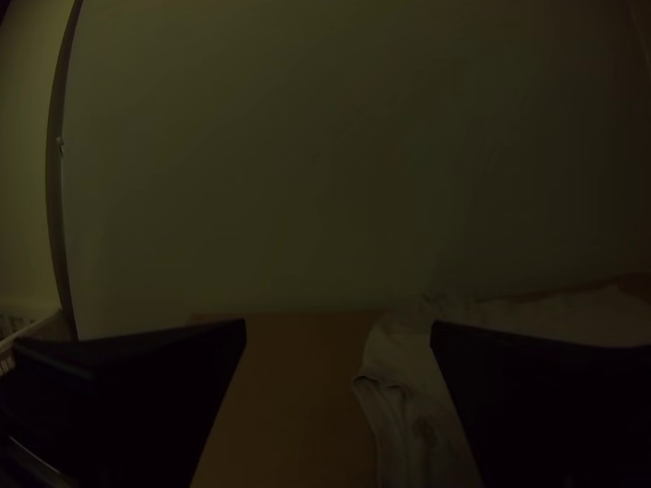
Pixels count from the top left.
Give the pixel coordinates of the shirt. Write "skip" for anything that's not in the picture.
(412,349)
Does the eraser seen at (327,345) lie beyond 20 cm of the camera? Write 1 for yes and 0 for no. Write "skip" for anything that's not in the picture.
skip
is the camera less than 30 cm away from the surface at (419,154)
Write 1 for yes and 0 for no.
0
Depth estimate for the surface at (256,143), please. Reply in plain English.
52.4 cm or so.
